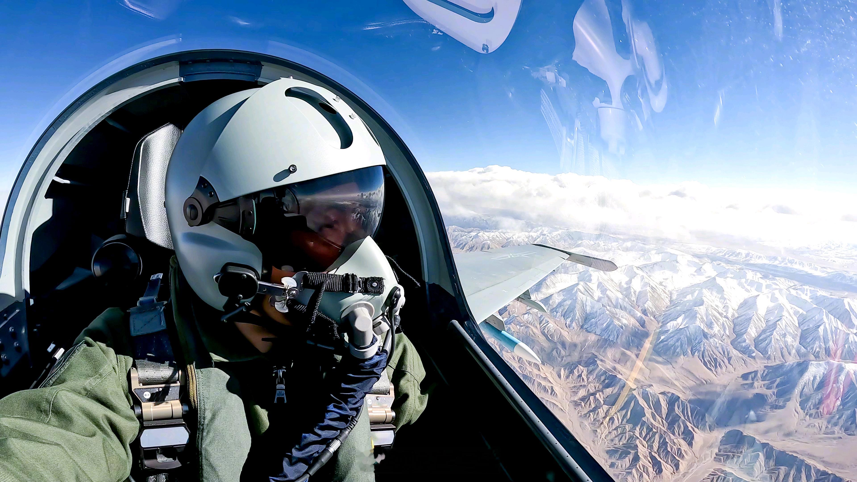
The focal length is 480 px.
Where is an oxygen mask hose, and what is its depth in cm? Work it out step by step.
Location: (333, 417)
Endpoints: (290, 480), (378, 352)
Size in the image = √((378 - 290)² + (480 - 352)²) = 155 px
Physical size ≈ 19.0 cm
Depth = focal length · physical size / size in the image = 480 · 19.0 / 155 = 58.8 cm
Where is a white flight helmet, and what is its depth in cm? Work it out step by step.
Location: (273, 185)
Endpoints: (169, 218), (381, 154)
Size in the image = √((381 - 169)² + (218 - 154)²) = 221 px
Physical size ≈ 27.3 cm
Depth = focal length · physical size / size in the image = 480 · 27.3 / 221 = 59.3 cm
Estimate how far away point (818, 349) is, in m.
0.461
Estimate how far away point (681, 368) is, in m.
0.571
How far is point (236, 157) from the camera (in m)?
0.575
